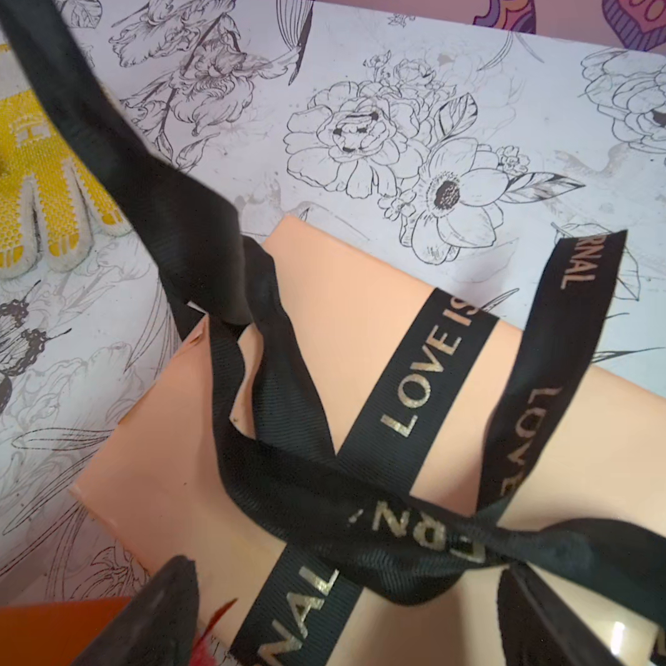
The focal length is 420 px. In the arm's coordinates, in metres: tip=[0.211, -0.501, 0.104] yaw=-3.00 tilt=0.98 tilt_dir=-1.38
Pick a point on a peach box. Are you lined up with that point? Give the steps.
Peach box: at (615, 444)
Spot straight below the gripper: (357, 584)
Error right in the picture ≈ 0.076 m
Error up in the picture ≈ 0.033 m
Picture right, in the arm's axes = (cos(yaw), sin(yaw)) = (cos(-3.00), sin(-3.00)) = (-0.990, -0.141)
Picture up, in the arm's axes = (-sin(yaw), cos(yaw)) = (0.141, -0.990)
Move = error right × picture right + error up × picture up = 0.076 × (-0.990, -0.141) + 0.033 × (0.141, -0.990) = (-0.071, -0.043) m
Target = tip + move = (0.211, -0.501) + (-0.071, -0.043) = (0.140, -0.544) m
Distance to move = √((-0.071)² + (-0.043)²) = 0.083 m
Lined up (within 0.02 m)? 0.083 ≥ 0.02, so no
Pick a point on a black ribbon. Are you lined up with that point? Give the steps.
Black ribbon: at (427, 379)
Spot straight below the gripper: (357, 584)
Error right in the picture ≈ 0.024 m
Error up in the picture ≈ 0.057 m
Picture right, in the arm's axes = (cos(yaw), sin(yaw)) = (cos(-3.00), sin(-3.00)) = (-0.990, -0.141)
Picture up, in the arm's axes = (-sin(yaw), cos(yaw)) = (0.141, -0.990)
Move = error right × picture right + error up × picture up = 0.024 × (-0.990, -0.141) + 0.057 × (0.141, -0.990) = (-0.016, -0.060) m
Target = tip + move = (0.211, -0.501) + (-0.016, -0.060) = (0.195, -0.561) m
Distance to move = √((-0.016)² + (-0.060)²) = 0.062 m
Lined up (within 0.02 m)? 0.062 ≥ 0.02, so no
